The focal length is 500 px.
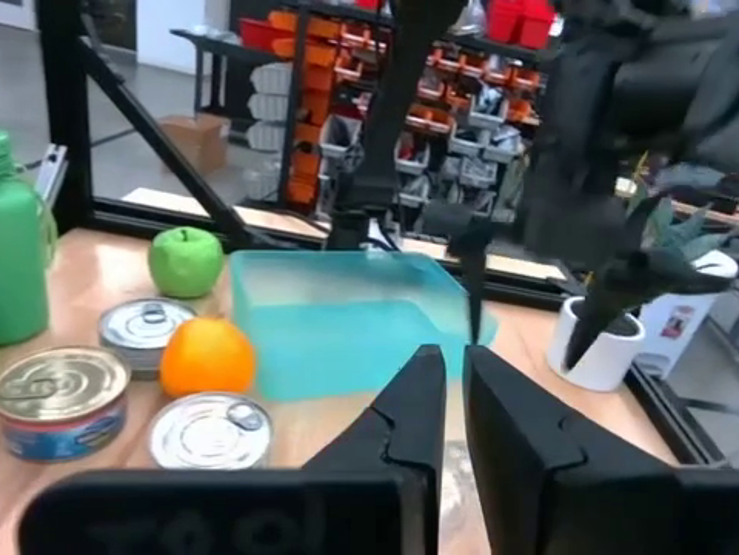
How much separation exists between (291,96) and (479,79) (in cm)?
101.0

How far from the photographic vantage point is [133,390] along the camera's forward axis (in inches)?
17.30

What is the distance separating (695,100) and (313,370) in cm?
34.9

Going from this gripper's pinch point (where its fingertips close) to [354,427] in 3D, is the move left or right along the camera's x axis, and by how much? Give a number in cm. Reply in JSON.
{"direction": "left", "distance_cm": 2.0}

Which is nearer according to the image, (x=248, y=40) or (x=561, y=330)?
(x=561, y=330)

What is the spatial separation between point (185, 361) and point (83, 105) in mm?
410

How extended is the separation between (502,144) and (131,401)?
2.020 meters

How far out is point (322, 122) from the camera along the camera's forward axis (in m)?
2.579

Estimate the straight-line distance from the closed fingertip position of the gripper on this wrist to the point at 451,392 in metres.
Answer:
0.423

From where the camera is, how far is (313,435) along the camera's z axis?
42.8 centimetres

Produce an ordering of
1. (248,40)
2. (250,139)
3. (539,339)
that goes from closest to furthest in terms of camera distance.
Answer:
(539,339)
(250,139)
(248,40)

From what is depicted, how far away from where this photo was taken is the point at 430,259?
659 mm

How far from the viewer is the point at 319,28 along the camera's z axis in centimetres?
239.7

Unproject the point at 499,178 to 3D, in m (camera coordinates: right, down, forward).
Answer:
(0.596, -0.452, 2.249)

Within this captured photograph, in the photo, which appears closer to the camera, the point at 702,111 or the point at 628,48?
the point at 702,111

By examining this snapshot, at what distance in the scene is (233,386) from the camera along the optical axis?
417mm

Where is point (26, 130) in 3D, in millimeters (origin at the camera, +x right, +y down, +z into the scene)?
(-2078, -894, 3164)

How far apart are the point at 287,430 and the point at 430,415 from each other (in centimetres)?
38.3

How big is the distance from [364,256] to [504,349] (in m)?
0.209

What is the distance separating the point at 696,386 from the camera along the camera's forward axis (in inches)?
88.04

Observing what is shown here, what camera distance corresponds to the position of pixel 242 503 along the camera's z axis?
3.6 cm

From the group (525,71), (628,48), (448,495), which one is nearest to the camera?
(628,48)

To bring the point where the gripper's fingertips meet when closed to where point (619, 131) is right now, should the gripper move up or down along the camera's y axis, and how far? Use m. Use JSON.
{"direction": "up", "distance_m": 0.102}

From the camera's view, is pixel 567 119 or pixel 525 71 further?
pixel 525 71

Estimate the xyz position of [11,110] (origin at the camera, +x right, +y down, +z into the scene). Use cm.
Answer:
(-232.5, -108.7, 339.6)

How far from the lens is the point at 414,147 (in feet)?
7.374

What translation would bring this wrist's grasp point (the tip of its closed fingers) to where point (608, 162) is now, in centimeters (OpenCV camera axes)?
(12.5, -8.7, 18.0)
